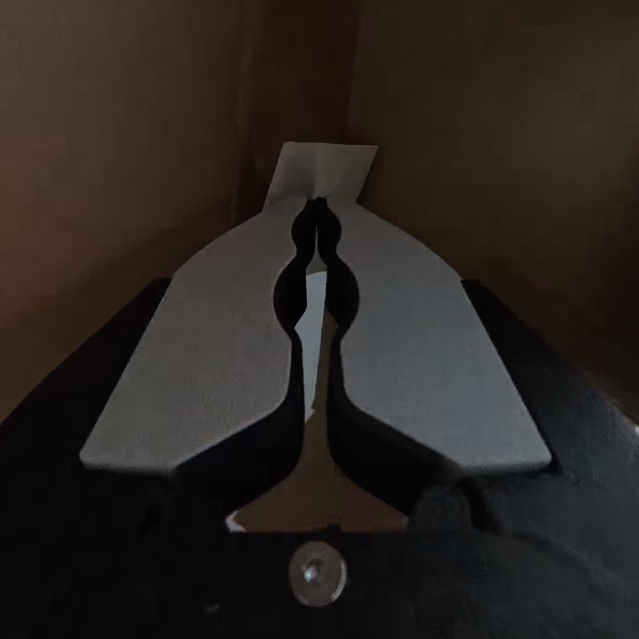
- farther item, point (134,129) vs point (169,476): point (134,129)
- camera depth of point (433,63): 15cm
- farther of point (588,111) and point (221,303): point (588,111)
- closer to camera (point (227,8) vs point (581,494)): point (581,494)
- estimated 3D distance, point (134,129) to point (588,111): 12cm
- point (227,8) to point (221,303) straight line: 7cm
